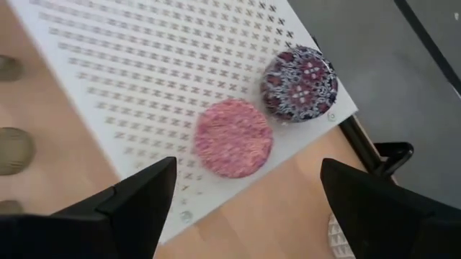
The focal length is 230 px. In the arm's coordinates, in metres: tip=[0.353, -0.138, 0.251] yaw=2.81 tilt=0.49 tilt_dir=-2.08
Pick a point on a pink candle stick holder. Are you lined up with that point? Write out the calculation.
Pink candle stick holder: pixel (233, 138)
Where the gripper would land: (235, 164)
Gap right in the image ≈ -0.001 m
Gap up in the image ≈ 0.020 m
Image right, in the arm's axes = (cos(yaw), sin(yaw)) = (cos(2.81), sin(2.81)) = (-0.946, 0.326)
Image up, in the arm's axes = (-sin(yaw), cos(yaw)) = (-0.326, -0.946)
Move = gap right × image right + gap up × image up = -0.001 × (-0.946, 0.326) + 0.020 × (-0.326, -0.946) = (-0.006, -0.019) m
Target = tip + move = (0.353, -0.138) + (-0.006, -0.019) = (0.347, -0.157) m
Distance to move = √((-0.006)² + (-0.019)²) = 0.01992 m
Lined up (within 0.02 m)? 0.01992 < 0.02, so yes
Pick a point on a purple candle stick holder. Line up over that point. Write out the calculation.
Purple candle stick holder: pixel (300, 83)
Where the gripper would land: (235, 164)
Gap right in the image ≈ 0.053 m
Gap up in the image ≈ 0.064 m
Image right, in the arm's axes = (cos(yaw), sin(yaw)) = (cos(2.81), sin(2.81)) = (-0.946, 0.326)
Image up, in the arm's axes = (-sin(yaw), cos(yaw)) = (-0.326, -0.946)
Move = gap right × image right + gap up × image up = 0.053 × (-0.946, 0.326) + 0.064 × (-0.326, -0.946) = (-0.071, -0.043) m
Target = tip + move = (0.353, -0.138) + (-0.071, -0.043) = (0.282, -0.181) m
Distance to move = √((-0.071)² + (-0.043)²) = 0.083 m
Lined up before moving (within 0.02 m)? 0.083 ≥ 0.02, so no
